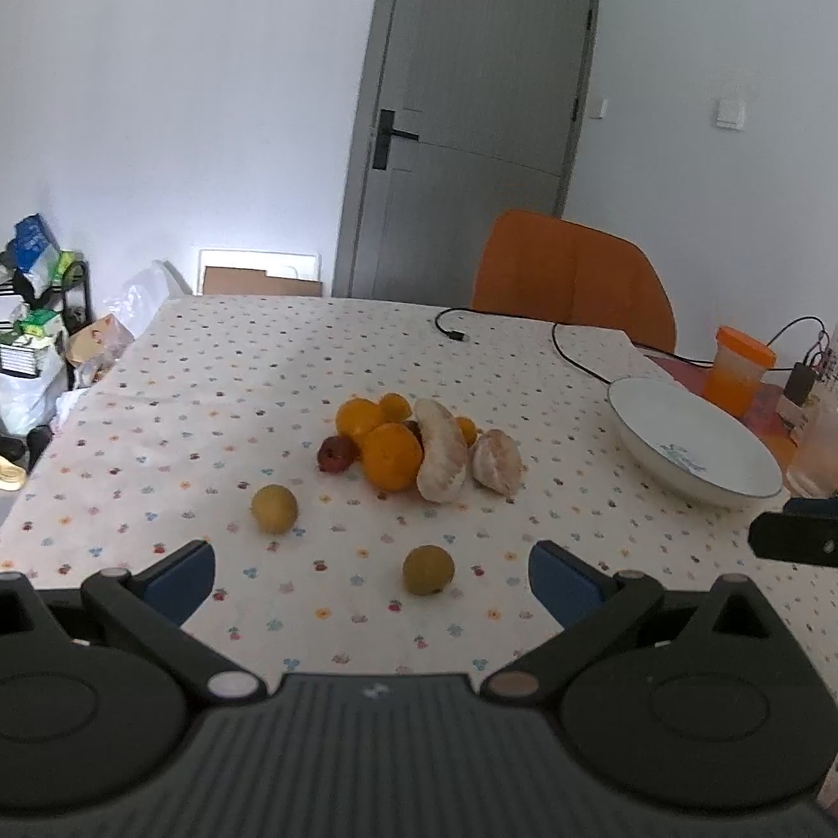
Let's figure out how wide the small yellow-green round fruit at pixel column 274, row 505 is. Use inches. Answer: 1.0 inches
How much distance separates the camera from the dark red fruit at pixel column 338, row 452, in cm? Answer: 31.3 centimeters
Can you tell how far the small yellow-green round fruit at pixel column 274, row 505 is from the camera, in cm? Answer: 26.0 centimeters
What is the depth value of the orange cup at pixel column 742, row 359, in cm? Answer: 51.2 centimeters
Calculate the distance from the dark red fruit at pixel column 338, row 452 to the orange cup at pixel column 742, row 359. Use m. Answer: 0.572 meters
